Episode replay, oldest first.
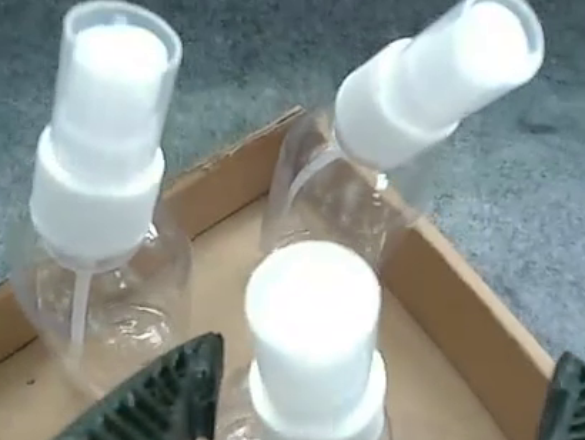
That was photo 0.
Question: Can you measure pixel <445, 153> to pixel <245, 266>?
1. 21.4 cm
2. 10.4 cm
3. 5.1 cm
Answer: 2.

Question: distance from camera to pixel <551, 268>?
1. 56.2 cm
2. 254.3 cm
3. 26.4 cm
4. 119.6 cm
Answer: 3.

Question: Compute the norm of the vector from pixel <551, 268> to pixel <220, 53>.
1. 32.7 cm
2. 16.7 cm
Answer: 2.

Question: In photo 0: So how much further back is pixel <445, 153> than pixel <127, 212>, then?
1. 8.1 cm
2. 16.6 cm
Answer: 2.

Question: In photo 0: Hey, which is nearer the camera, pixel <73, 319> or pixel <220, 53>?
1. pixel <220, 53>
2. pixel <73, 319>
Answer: 2.

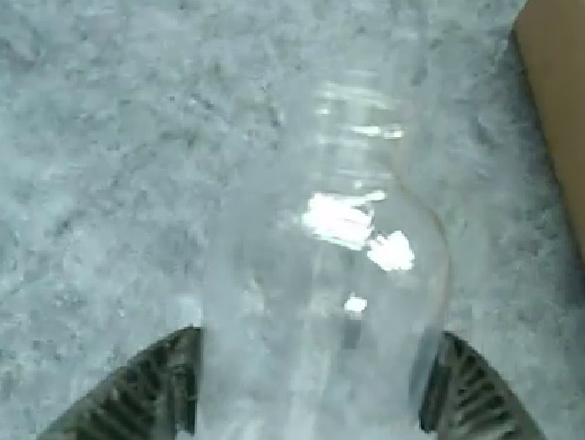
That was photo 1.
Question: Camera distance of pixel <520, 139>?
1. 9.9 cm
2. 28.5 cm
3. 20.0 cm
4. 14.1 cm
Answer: 3.

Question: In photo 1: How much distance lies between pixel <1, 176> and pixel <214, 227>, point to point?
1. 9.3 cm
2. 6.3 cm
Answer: 2.

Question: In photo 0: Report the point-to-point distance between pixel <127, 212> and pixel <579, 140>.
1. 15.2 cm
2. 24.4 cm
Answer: 2.

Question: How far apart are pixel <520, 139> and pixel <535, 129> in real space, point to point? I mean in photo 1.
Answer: 0.6 cm.

